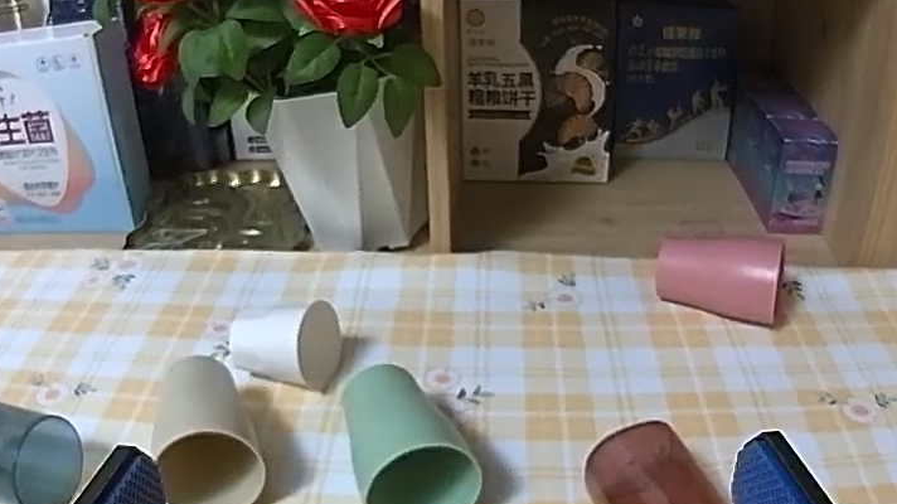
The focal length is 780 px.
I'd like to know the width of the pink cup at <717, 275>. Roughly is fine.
6 cm
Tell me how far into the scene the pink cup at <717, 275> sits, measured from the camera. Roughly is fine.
61 cm
